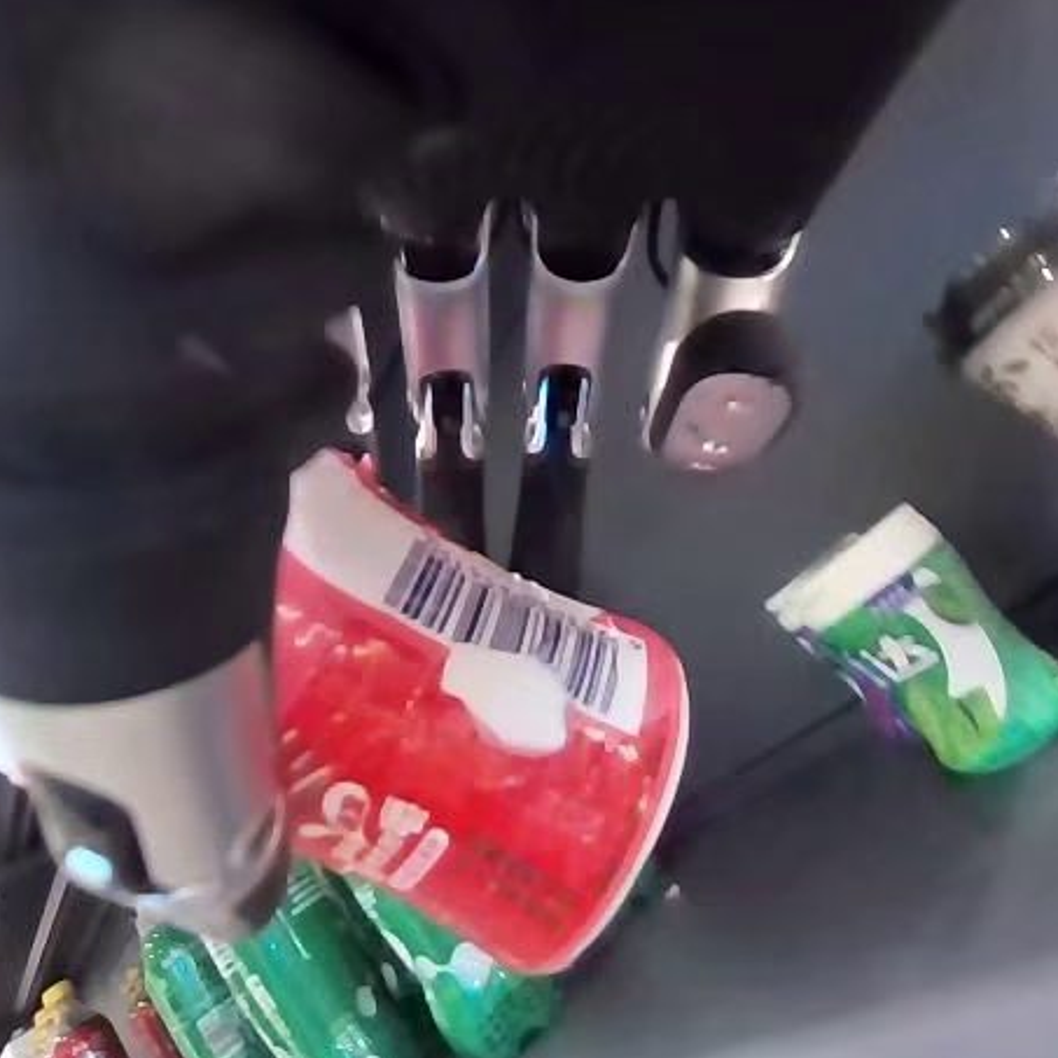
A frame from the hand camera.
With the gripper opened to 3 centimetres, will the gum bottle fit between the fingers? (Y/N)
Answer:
N
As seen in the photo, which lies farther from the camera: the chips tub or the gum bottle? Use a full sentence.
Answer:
Of the chips tub and the gum bottle, the one farther from the camera is the gum bottle.
